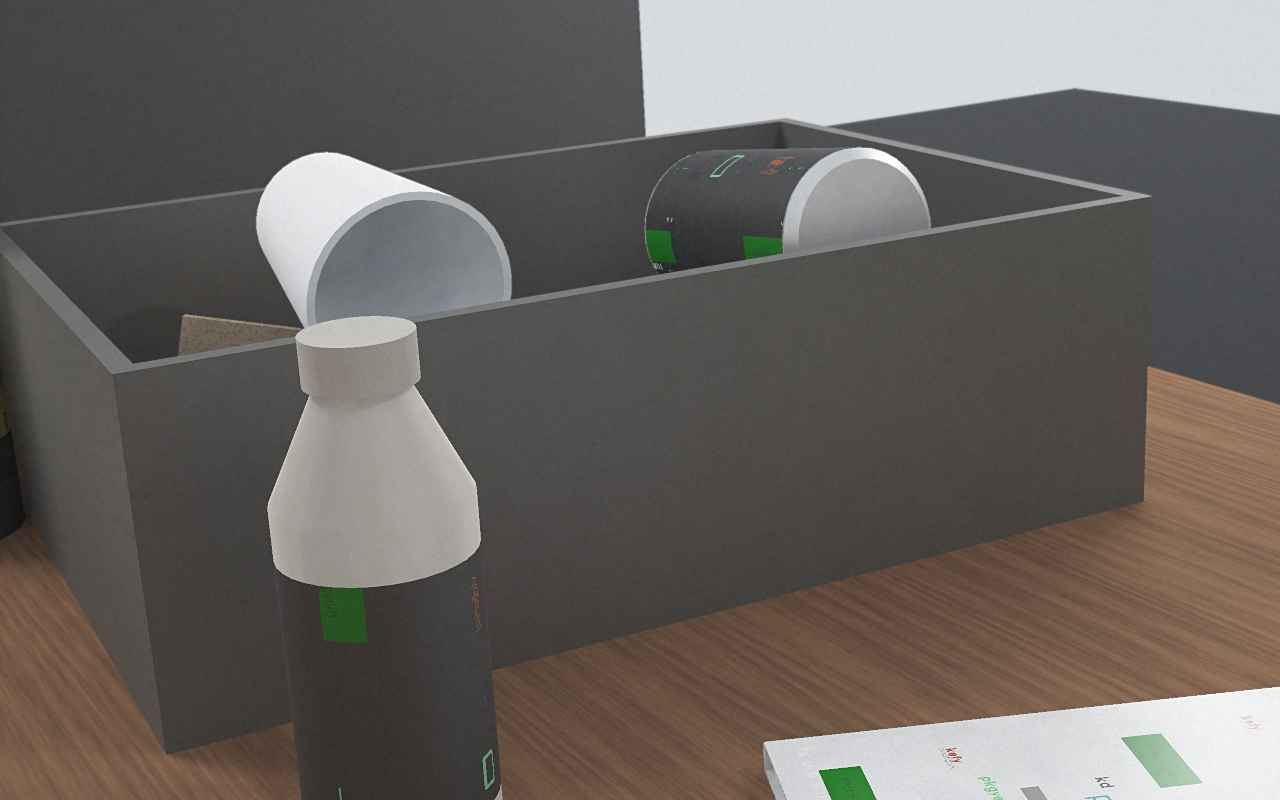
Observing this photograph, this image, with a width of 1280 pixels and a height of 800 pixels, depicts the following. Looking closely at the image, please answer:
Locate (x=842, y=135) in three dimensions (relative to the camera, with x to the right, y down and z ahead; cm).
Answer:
(9.3, -12.1, 85.3)

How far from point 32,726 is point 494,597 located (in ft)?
0.49

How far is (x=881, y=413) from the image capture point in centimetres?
65.3

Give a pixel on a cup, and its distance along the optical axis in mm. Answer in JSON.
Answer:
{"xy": [380, 248], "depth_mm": 739}

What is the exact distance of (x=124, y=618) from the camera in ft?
1.93

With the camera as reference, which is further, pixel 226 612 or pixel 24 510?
pixel 24 510

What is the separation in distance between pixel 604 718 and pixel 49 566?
26.3 centimetres

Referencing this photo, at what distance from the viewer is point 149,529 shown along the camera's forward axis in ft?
1.78

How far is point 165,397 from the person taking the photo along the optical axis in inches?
21.07

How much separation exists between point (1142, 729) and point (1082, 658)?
68 millimetres

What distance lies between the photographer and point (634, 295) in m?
0.60

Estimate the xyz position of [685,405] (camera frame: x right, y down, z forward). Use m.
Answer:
(0.015, 0.002, 0.616)

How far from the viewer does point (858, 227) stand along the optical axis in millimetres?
695

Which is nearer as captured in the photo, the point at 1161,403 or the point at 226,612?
the point at 226,612

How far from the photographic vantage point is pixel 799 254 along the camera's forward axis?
2.050 feet

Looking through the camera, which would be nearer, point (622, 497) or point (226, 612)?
point (226, 612)

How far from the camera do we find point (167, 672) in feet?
1.82

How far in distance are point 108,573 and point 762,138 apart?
1.370 ft
